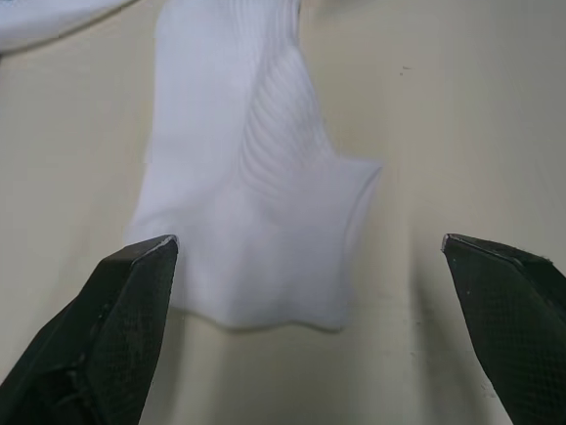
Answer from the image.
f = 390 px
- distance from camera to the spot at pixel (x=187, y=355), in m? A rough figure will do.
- Approximately 0.12 m.
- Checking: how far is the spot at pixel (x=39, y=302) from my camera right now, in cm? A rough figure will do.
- It's roughly 14 cm from the lens.
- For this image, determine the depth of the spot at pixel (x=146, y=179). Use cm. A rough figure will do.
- Somewhere near 15 cm.
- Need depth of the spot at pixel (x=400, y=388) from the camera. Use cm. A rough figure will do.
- 11 cm.
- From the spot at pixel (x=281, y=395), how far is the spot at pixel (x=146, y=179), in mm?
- My estimate is 95 mm.
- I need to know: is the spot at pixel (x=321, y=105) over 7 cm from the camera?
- yes
